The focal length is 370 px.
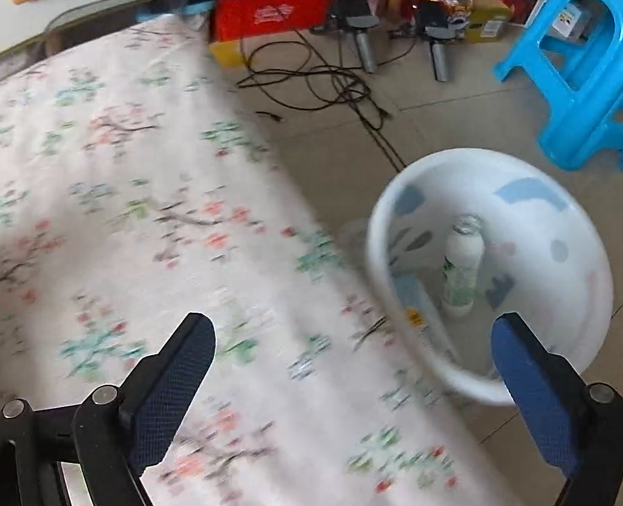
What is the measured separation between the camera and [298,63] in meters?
0.762

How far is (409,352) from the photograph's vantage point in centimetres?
18.3

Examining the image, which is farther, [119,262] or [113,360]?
[119,262]

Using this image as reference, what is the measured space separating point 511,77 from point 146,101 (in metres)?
1.015

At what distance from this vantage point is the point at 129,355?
0.545 feet

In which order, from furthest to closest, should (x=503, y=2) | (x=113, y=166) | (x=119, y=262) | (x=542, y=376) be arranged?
(x=503, y=2) → (x=113, y=166) → (x=119, y=262) → (x=542, y=376)

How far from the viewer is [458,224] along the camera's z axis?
0.297 meters

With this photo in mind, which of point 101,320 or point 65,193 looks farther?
point 65,193

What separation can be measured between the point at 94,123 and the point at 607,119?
93.8cm

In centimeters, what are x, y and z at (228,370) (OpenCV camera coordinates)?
(-4.1, 5.7, 16.9)

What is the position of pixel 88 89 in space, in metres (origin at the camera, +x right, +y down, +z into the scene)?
(-0.187, -0.125, 0.238)

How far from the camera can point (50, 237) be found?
18.6 centimetres

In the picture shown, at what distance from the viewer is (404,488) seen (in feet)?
0.490

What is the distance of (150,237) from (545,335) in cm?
30.8

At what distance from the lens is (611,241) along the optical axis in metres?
0.658

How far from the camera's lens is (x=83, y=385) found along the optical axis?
0.509 feet

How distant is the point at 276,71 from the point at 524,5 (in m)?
0.970

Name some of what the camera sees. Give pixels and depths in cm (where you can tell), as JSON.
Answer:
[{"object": "floral-cloth table", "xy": [97, 182], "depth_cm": 20.5}, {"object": "green label", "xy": [461, 274]}, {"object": "blue plastic stool", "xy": [601, 63], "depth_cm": 53.0}]
